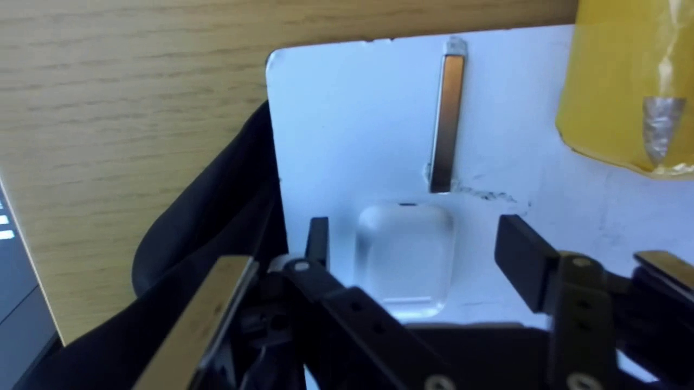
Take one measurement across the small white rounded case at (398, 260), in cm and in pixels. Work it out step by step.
Real size ≈ 4.5 cm
Opposite edges: (354, 258), (452, 264)
Size in the image = √((452 - 354)² + (264 - 258)²) = 98 px
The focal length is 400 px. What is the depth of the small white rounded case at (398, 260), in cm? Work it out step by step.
Depth = focal length · real size / size in the image = 400 · 4.5 / 98 = 18.4 cm
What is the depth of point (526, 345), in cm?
9.0
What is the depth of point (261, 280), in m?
0.12
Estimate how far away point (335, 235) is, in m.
0.18
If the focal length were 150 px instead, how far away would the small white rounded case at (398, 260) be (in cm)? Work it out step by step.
Depth = focal length · real size / size in the image = 150 · 4.5 / 98 = 6.9 cm
